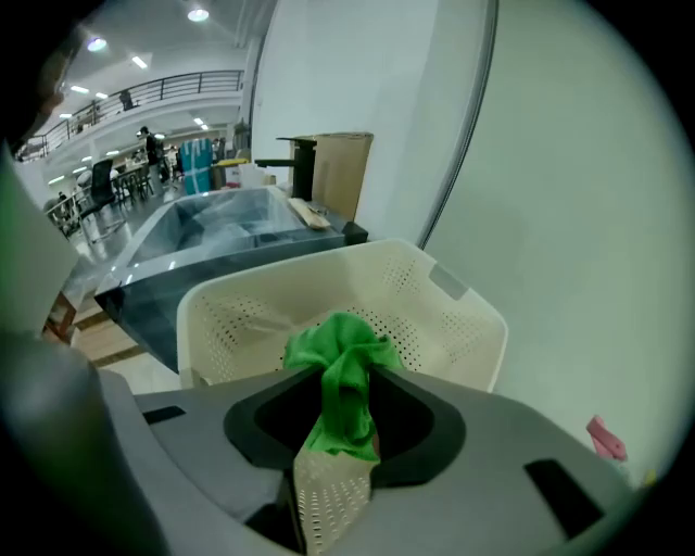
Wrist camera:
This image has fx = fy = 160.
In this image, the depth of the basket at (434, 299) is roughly 11.1 in.
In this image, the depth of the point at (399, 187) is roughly 12.0 in.
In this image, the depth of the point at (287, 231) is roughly 11.2 in.
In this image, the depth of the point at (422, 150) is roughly 10.7 in.
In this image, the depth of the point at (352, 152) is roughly 13.3 in.
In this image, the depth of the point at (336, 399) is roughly 3.3 in.
